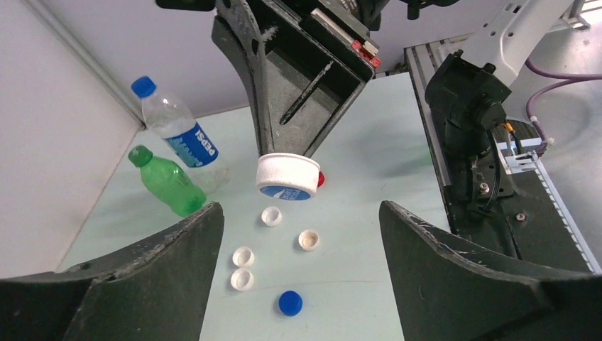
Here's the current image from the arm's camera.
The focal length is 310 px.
Position of the green bottle w.r.t. the fingertips, camera axes x right, y down, z forward, in mm.
Answer:
(-215, -2, 336)
